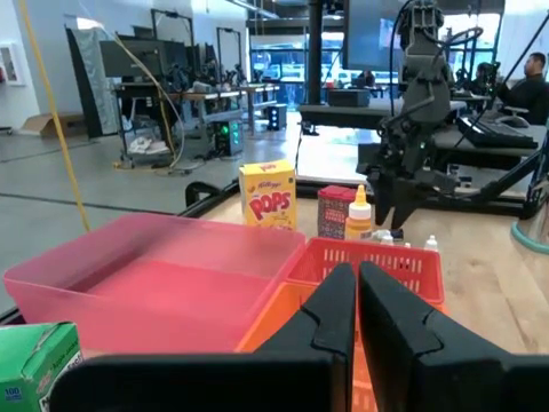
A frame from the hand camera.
What advance is still needed to bring the fingertips level with the orange basket at pixel x=411, y=264? 28.2 cm.
How far sideways must you move the gripper to be aligned with the orange basket at pixel x=411, y=264? Right: 9.5 cm.
